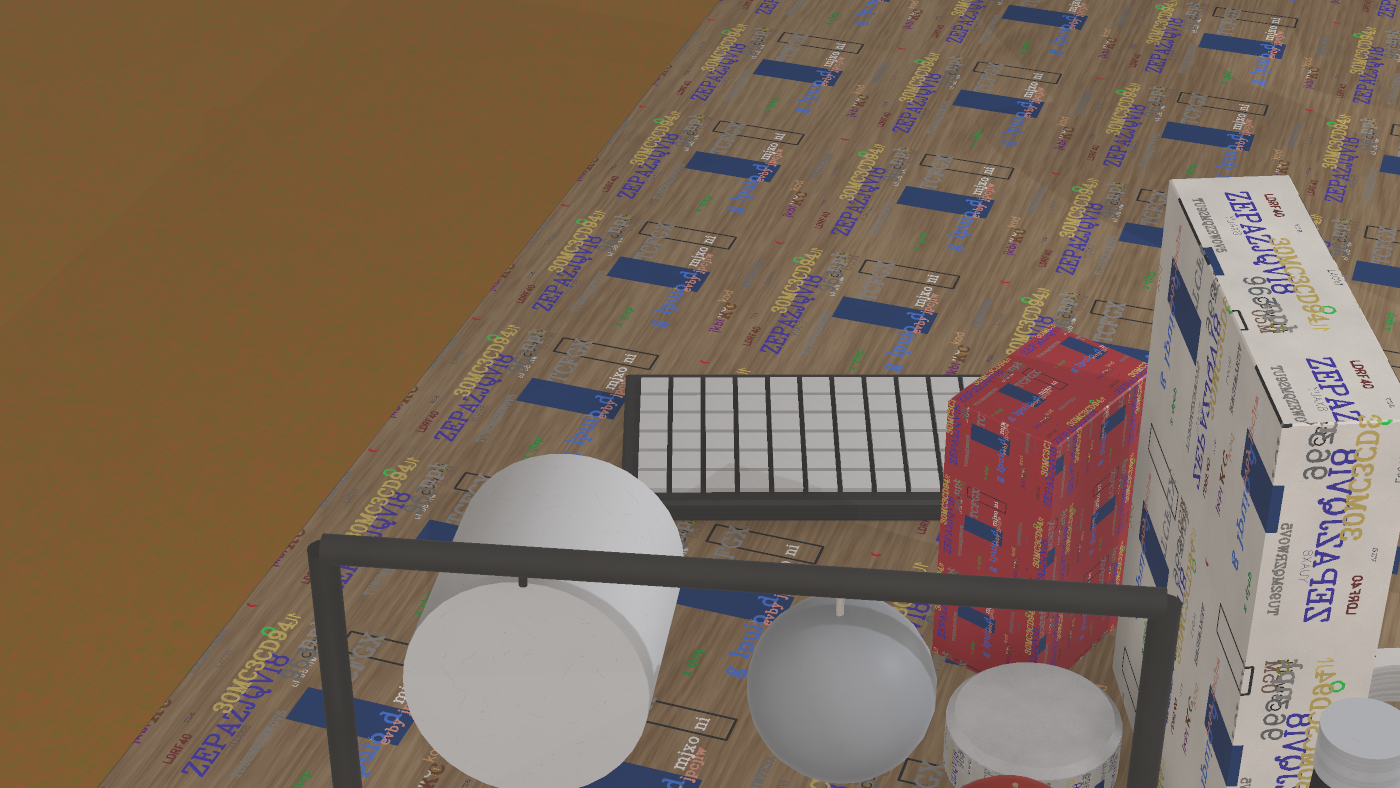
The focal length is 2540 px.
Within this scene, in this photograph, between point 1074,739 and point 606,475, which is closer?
point 606,475

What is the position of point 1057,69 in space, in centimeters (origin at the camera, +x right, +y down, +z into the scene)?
(26.3, -23.9, 187.5)

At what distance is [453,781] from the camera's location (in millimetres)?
1240

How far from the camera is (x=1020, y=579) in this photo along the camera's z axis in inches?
33.86

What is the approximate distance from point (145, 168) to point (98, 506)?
2.272ft

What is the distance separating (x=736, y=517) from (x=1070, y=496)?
0.241 m

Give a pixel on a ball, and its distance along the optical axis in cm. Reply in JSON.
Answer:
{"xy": [841, 689], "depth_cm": 86.1}

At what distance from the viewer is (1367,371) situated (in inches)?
40.08

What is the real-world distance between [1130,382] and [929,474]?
20.3cm

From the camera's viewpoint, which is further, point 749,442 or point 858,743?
point 749,442

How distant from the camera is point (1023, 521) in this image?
4.054ft

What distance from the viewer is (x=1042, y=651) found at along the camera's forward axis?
1.273m

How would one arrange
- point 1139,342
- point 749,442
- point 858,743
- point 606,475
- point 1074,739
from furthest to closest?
1. point 1139,342
2. point 749,442
3. point 1074,739
4. point 606,475
5. point 858,743

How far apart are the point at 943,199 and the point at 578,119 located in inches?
59.89

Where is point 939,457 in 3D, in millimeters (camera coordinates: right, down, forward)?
(136, 36, 1442)

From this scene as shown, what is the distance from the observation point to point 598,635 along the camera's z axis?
0.888 metres

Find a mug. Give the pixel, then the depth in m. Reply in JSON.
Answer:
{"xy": [544, 642], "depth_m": 0.892}

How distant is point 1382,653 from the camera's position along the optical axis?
128.3cm

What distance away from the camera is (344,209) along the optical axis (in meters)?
3.000
